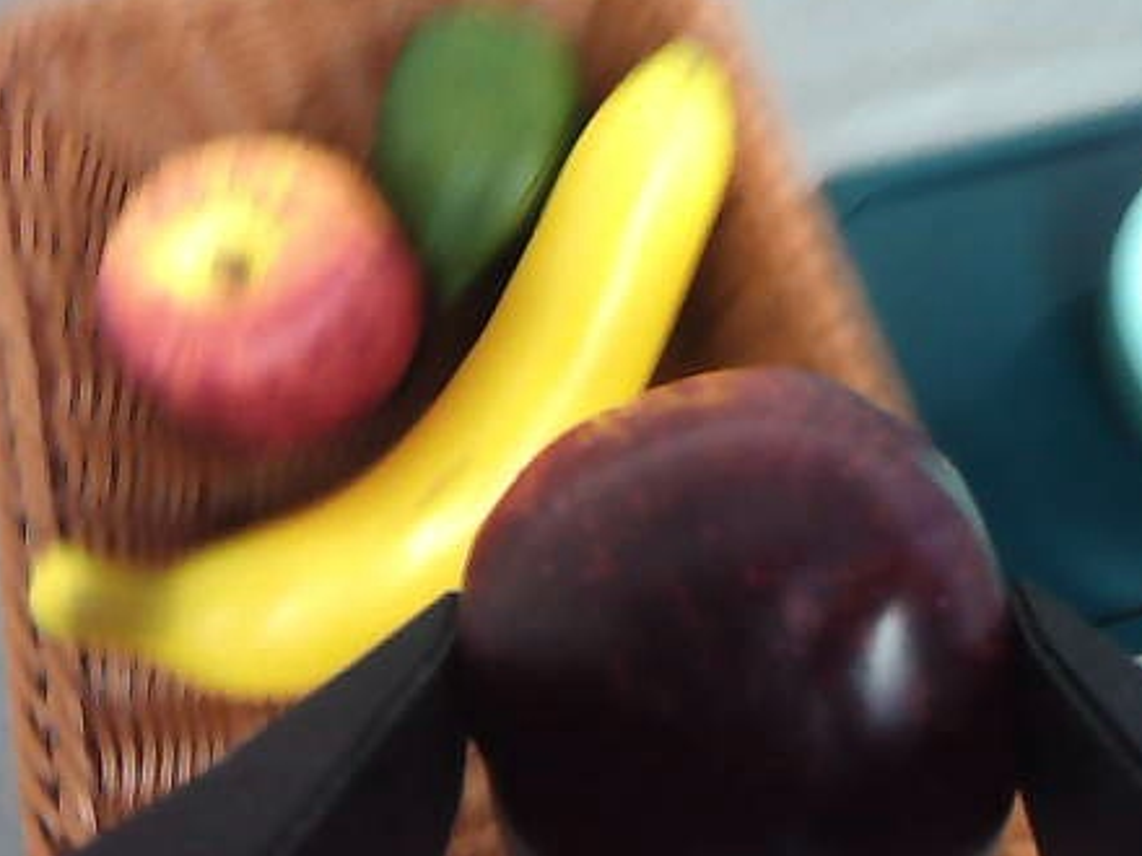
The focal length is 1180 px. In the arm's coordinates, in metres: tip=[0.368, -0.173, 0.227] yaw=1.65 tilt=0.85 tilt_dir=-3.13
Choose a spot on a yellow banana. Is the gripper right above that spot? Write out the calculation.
Yellow banana: pixel (452, 444)
Where the gripper would land: (753, 621)
Gap right in the image: about -0.060 m
Gap up in the image: about 0.077 m
Image right, in the arm's axes = (cos(yaw), sin(yaw)) = (cos(1.65), sin(1.65)) = (-0.079, 0.997)
Image up, in the arm's axes = (-sin(yaw), cos(yaw)) = (-0.997, -0.079)
Move = gap right * image right + gap up * image up = -0.060 * (-0.079, 0.997) + 0.077 * (-0.997, -0.079) = (-0.072, -0.066) m
Target = tip + move = (0.368, -0.173) + (-0.072, -0.066) = (0.296, -0.239) m
Distance to move = sqrt((-0.072)^2 + (-0.066)^2) = 0.098 m
Lined up (within 0.02 m)? 0.098 >= 0.02, so no
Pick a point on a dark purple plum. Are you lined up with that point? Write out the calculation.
Dark purple plum: pixel (738, 662)
Where the gripper would land: (753, 621)
Gap right in the image: about -0.003 m
Gap up in the image: about -0.011 m
Image right, in the arm's axes = (cos(yaw), sin(yaw)) = (cos(1.65), sin(1.65)) = (-0.079, 0.997)
Image up, in the arm's axes = (-sin(yaw), cos(yaw)) = (-0.997, -0.079)
Move = gap right * image right + gap up * image up = -0.003 * (-0.079, 0.997) + (-0.011) * (-0.997, -0.079) = (0.011, -0.002) m
Target = tip + move = (0.368, -0.173) + (0.011, -0.002) = (0.379, -0.175) m
Distance to move = sqrt(0.011^2 + (-0.002)^2) = 0.011 m
Lined up (within 0.02 m)? 0.011 < 0.02, so yes
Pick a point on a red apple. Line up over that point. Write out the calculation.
Red apple: pixel (260, 289)
Where the gripper would land: (753, 621)
Gap right in the image: about -0.101 m
Gap up in the image: about 0.103 m
Image right, in the arm's axes = (cos(yaw), sin(yaw)) = (cos(1.65), sin(1.65)) = (-0.079, 0.997)
Image up, in the arm's axes = (-sin(yaw), cos(yaw)) = (-0.997, -0.079)
Move = gap right * image right + gap up * image up = -0.101 * (-0.079, 0.997) + 0.103 * (-0.997, -0.079) = (-0.095, -0.109) m
Target = tip + move = (0.368, -0.173) + (-0.095, -0.109) = (0.273, -0.282) m
Distance to move = sqrt((-0.095)^2 + (-0.109)^2) = 0.145 m
Lined up before moving (within 0.02 m)? 0.145 >= 0.02, so no
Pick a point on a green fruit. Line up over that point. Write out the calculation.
Green fruit: pixel (478, 133)
Where the gripper would land: (753, 621)
Gap right in the image: about -0.059 m
Gap up in the image: about 0.153 m
Image right, in the arm's axes = (cos(yaw), sin(yaw)) = (cos(1.65), sin(1.65)) = (-0.079, 0.997)
Image up, in the arm's axes = (-sin(yaw), cos(yaw)) = (-0.997, -0.079)
Move = gap right * image right + gap up * image up = -0.059 * (-0.079, 0.997) + 0.153 * (-0.997, -0.079) = (-0.148, -0.071) m
Target = tip + move = (0.368, -0.173) + (-0.148, -0.071) = (0.220, -0.244) m
Distance to move = sqrt((-0.148)^2 + (-0.071)^2) = 0.164 m
Lined up before moving (within 0.02 m)? 0.164 >= 0.02, so no
